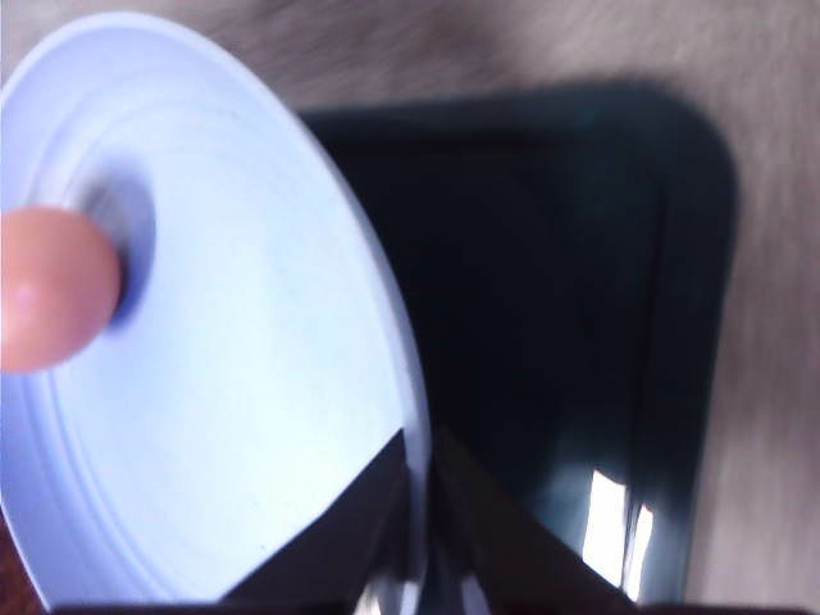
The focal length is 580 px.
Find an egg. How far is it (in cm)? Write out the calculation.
Position in the image: (60, 281)
Edges: (60, 209), (60, 360)
Size in the image = 360 − 209 = 151 px
Physical size ≈ 4.8 cm
Distance = focal length × physical size / size in the image = 580 × 4.8 / 151 = 18.4 cm
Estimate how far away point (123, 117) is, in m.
0.16
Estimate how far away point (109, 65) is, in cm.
15.0
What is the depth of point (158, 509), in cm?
20.2
